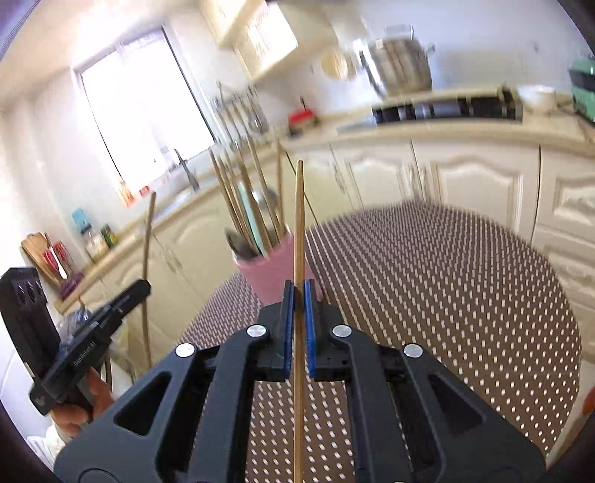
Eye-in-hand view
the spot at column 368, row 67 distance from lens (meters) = 0.77
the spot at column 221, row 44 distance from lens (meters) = 1.30
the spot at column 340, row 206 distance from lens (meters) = 1.21
